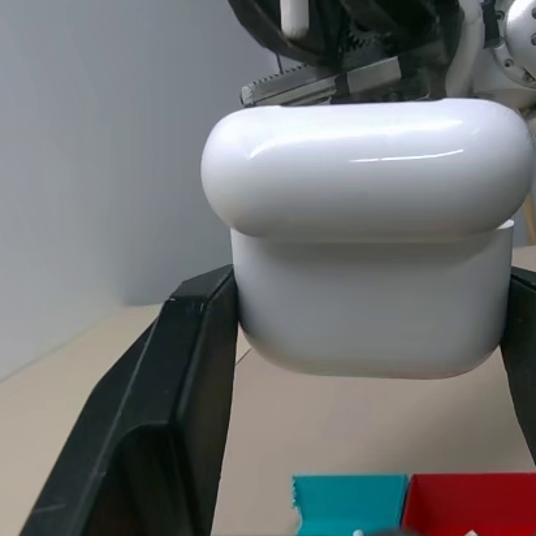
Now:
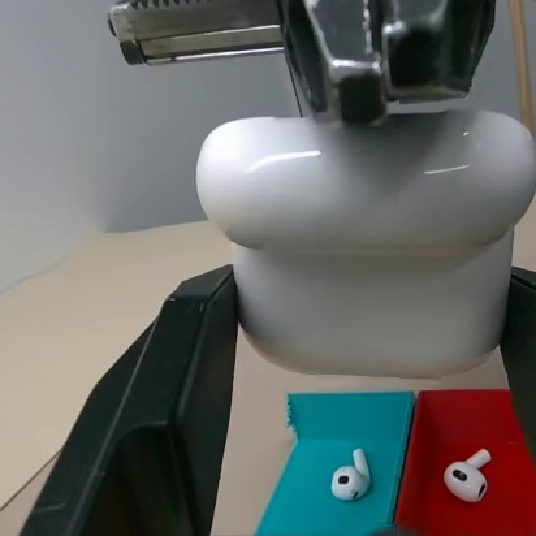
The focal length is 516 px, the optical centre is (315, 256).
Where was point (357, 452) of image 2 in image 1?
[356, 532]
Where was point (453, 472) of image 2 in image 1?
out of view
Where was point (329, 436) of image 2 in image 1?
[330, 517]
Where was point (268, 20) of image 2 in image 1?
hidden
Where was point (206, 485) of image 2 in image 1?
on the gripper
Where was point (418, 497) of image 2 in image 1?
out of view
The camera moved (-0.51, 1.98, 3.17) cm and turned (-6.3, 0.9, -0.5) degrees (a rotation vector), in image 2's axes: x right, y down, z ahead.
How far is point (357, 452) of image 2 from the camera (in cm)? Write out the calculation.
Match in image 1: (356, 532)
Lens distortion: small
With the camera's turn undone = (356, 532) rotated by (6.3, -0.9, 0.5) degrees = (344, 463)
Disparity in x = 344 - 357 = -13 px
Pixels from centre = 344 - 315 = 29 px
Depth = (focal length * move right - pixels from centre * move ahead) / disparity = (516 * (-0.51) - 29 * 3.17) / (-13) = (-263.16 - 91.93) / (-13) = -355.09 / (-13) = 27.3 cm
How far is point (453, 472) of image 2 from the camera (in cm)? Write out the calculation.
Match in image 1: out of view, so can't triangulate
Depth by eye: about 23.9 cm
